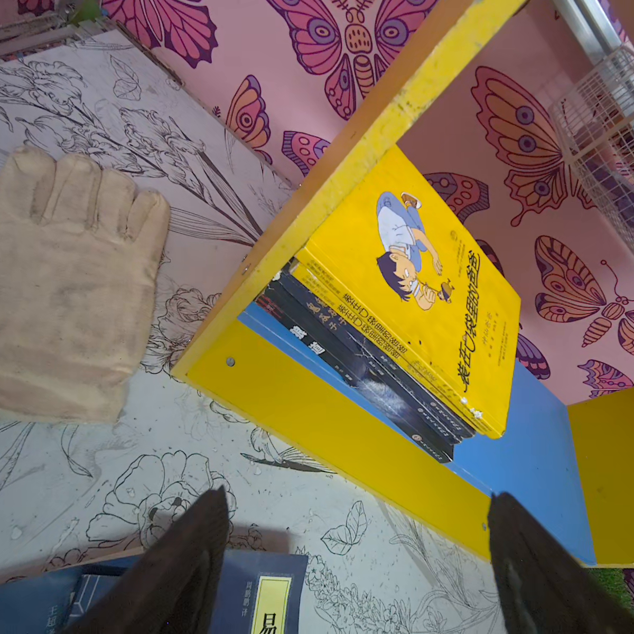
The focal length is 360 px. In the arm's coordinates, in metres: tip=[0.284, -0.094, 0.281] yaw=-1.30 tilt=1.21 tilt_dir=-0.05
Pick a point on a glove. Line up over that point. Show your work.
Glove: at (26, 337)
Going straight down, the gripper lands at: (116, 560)
Error right in the picture ≈ -0.109 m
Error up in the picture ≈ 0.132 m
Picture right, in the arm's axes = (cos(yaw), sin(yaw)) = (cos(-1.30), sin(-1.30)) = (0.267, -0.964)
Picture up, in the arm's axes = (-sin(yaw), cos(yaw)) = (0.964, 0.267)
Move = error right × picture right + error up × picture up = -0.109 × (0.267, -0.964) + 0.132 × (0.964, 0.267) = (0.098, 0.140) m
Goal = tip + move = (0.284, -0.094) + (0.098, 0.140) = (0.382, 0.046) m
Distance to move = √(0.098² + 0.140²) = 0.171 m
Lined up to begin with (within 0.02 m)? 0.171 ≥ 0.02, so no
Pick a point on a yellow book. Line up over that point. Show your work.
Yellow book: at (392, 262)
Going straight down, the gripper lands at: (116, 560)
Error right in the picture ≈ 0.075 m
Error up in the picture ≈ 0.161 m
Picture right, in the arm's axes = (cos(yaw), sin(yaw)) = (cos(-1.30), sin(-1.30)) = (0.267, -0.964)
Picture up, in the arm's axes = (-sin(yaw), cos(yaw)) = (0.964, 0.267)
Move = error right × picture right + error up × picture up = 0.075 × (0.267, -0.964) + 0.161 × (0.964, 0.267) = (0.175, -0.029) m
Goal = tip + move = (0.284, -0.094) + (0.175, -0.029) = (0.459, -0.123) m
Distance to move = √(0.175² + (-0.029)²) = 0.177 m
Lined up to begin with (within 0.02 m)? 0.177 ≥ 0.02, so no
